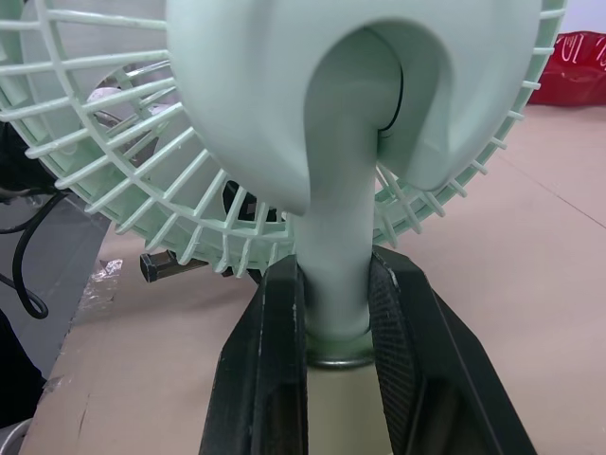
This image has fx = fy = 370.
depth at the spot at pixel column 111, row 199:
84 mm
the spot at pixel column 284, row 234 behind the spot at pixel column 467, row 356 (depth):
33 mm
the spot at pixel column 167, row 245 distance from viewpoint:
92 mm
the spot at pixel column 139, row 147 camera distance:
89 mm
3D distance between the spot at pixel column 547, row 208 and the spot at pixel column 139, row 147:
304 mm
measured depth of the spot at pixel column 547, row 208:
289 mm
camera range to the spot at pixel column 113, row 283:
300 mm
